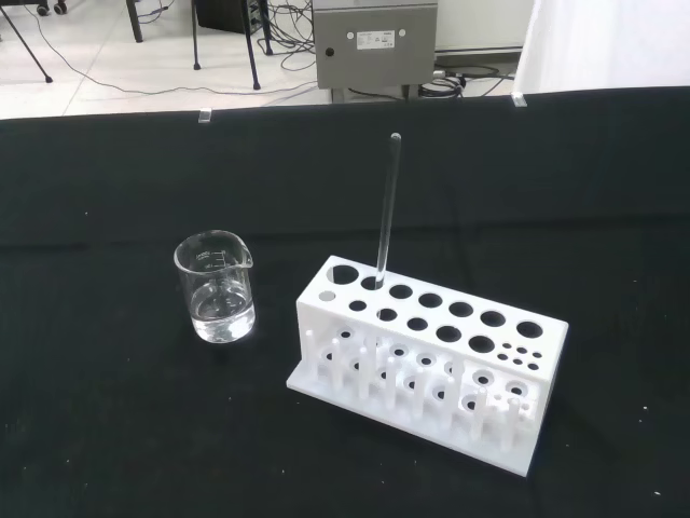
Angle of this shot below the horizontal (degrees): 40
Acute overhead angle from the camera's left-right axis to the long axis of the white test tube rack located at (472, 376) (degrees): 26
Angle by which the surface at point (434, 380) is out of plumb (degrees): 3
